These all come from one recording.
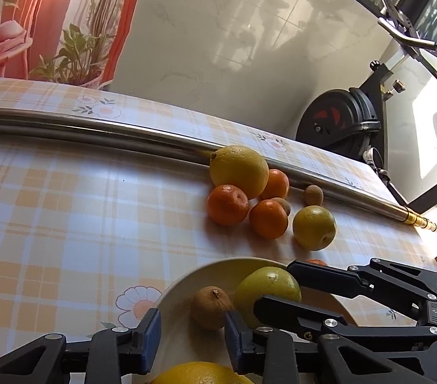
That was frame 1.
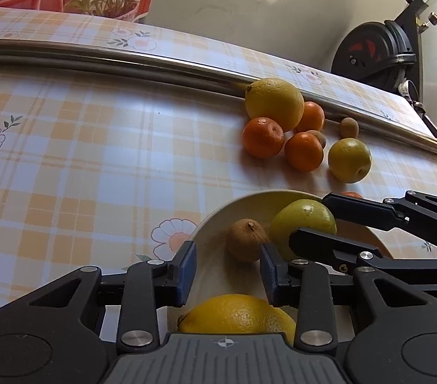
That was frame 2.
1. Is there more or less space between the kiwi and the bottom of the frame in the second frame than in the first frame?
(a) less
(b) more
b
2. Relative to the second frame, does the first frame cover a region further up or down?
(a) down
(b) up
b
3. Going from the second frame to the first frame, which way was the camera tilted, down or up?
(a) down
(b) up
b
